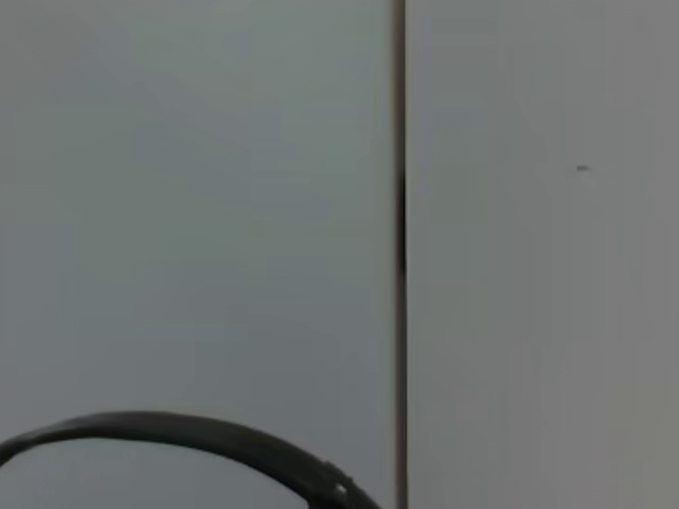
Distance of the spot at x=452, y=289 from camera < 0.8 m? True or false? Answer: True.
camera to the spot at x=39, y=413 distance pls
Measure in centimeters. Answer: Looking through the camera, the spot at x=39, y=413 is about 54.6 cm away.
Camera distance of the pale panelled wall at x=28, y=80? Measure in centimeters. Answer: In camera coordinates, the pale panelled wall at x=28, y=80 has a depth of 53.6 cm.
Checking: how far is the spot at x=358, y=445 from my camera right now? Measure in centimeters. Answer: The depth of the spot at x=358, y=445 is 50.3 cm.
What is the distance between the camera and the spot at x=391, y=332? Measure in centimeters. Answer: Seen from the camera, the spot at x=391, y=332 lies at a depth of 49.5 cm.
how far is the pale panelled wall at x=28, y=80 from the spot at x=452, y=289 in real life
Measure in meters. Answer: Going straight from the spot at x=452, y=289 to the pale panelled wall at x=28, y=80 covers 0.229 m.
